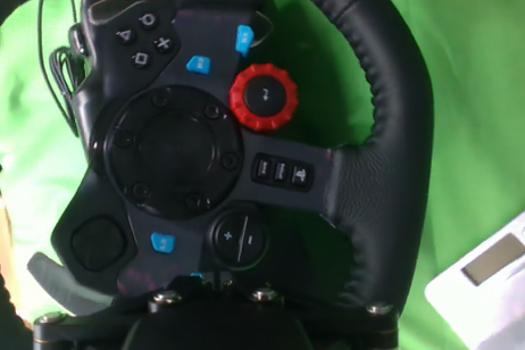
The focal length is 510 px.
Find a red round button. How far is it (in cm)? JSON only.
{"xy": [264, 100], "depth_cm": 26.7}
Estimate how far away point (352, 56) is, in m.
0.37
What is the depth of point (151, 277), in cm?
25.7
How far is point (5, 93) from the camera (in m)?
0.61
